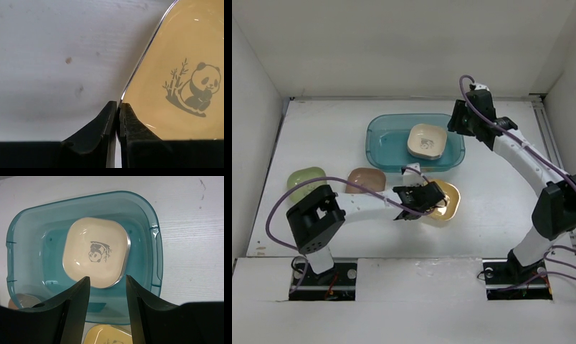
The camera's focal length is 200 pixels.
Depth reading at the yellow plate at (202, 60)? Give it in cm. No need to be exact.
17 centimeters
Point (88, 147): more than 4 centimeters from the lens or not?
yes
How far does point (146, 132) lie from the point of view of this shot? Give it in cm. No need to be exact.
9 centimeters
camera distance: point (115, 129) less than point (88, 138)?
no
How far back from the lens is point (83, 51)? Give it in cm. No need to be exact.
17 centimeters
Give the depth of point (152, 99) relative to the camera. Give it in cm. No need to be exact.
17 centimeters
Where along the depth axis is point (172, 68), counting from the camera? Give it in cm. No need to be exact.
17 centimeters
